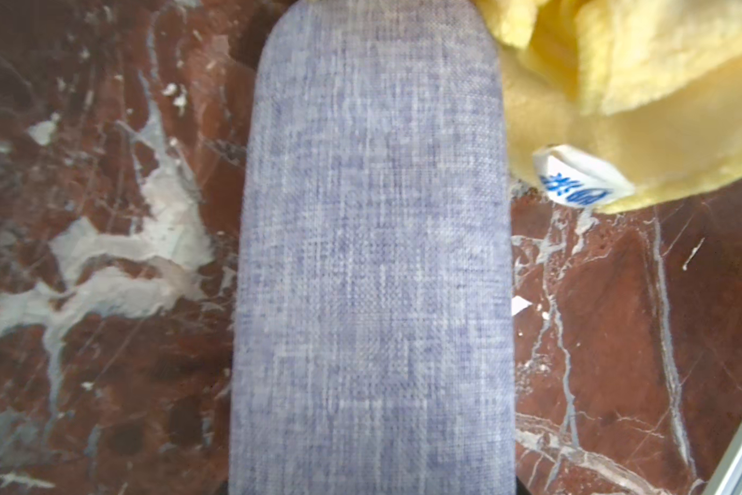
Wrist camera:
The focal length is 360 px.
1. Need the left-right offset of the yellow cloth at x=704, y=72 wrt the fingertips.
2.9 inches to the right
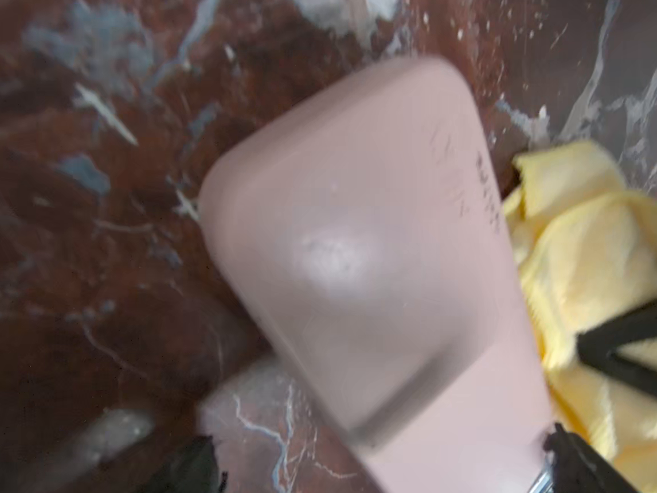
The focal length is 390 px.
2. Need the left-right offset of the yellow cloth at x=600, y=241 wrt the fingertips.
3.4 inches to the right
